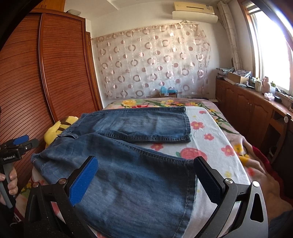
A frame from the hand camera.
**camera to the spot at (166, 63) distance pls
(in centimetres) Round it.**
around 173 cm

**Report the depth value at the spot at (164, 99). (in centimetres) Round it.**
around 133 cm

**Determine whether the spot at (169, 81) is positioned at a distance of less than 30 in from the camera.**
no

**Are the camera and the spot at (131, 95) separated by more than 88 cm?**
yes

